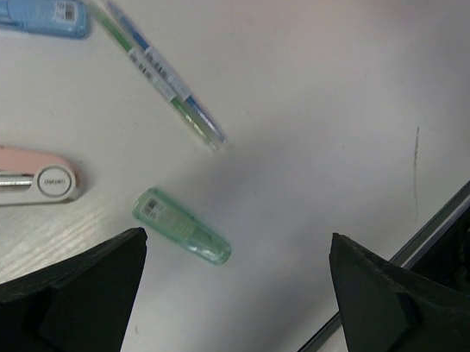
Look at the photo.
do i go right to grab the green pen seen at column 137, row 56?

no

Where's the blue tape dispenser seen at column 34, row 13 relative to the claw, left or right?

left

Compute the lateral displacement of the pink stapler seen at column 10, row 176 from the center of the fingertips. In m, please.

left 0.152 m

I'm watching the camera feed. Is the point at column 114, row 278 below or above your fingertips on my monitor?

below

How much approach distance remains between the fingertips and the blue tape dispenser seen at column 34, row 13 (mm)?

169 mm

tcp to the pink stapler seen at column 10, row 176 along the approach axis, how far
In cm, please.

7.0 cm

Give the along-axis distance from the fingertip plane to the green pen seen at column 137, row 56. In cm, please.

17.6 cm

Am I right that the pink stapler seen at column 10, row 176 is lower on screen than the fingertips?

no

